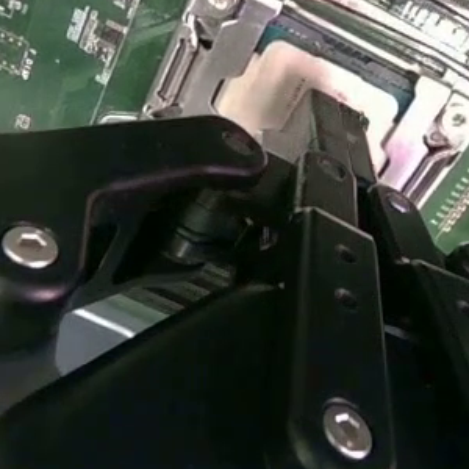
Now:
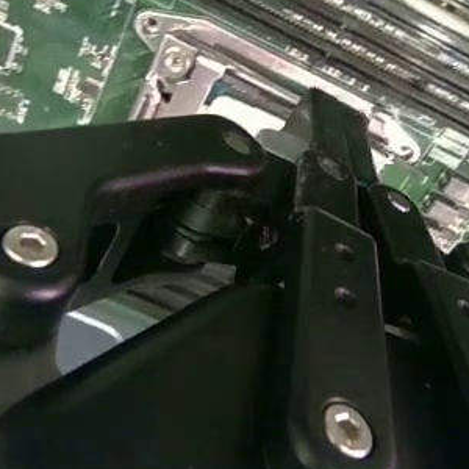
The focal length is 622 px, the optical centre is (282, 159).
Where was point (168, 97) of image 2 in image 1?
[207, 44]
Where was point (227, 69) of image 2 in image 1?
[284, 6]
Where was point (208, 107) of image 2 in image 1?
[259, 56]
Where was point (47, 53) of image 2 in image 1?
out of view
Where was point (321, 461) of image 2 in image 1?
on the gripper
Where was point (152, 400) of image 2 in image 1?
on the gripper
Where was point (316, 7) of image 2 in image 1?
out of view
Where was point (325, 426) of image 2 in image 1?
on the gripper
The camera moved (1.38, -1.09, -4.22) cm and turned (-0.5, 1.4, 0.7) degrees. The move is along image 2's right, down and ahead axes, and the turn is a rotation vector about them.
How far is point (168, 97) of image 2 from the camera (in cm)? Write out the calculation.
Match in image 1: (207, 44)
Lens distortion: small
Corrected for the turn = (207, 44) rotated by (0.5, -1.4, -0.7) degrees = (190, 39)
Parallax in y = 39 - 97 = -58 px
Pixels from centre = 39 - 159 = -120 px
Depth = (focal length · move down - pixels from centre · move ahead) / parallax = (622 · (-1.09) - (-120) · (-4.22)) / (-58) = (-677.98 - 506.4) / (-58) = -1184.38 / (-58) = 20.4 cm
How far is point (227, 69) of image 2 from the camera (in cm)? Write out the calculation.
Match in image 1: (284, 6)
Lens distortion: small
Corrected for the turn = (284, 6) rotated by (0.5, -1.4, -0.7) degrees = (267, 0)
Parallax in y = 0 - 69 = -69 px
Pixels from centre = 0 - 159 = -159 px
Depth = (focal length · move down - pixels from centre · move ahead) / parallax = (622 · (-1.09) - (-159) · (-4.22)) / (-69) = (-677.98 - 670.98) / (-69) = -1348.96 / (-69) = 19.6 cm
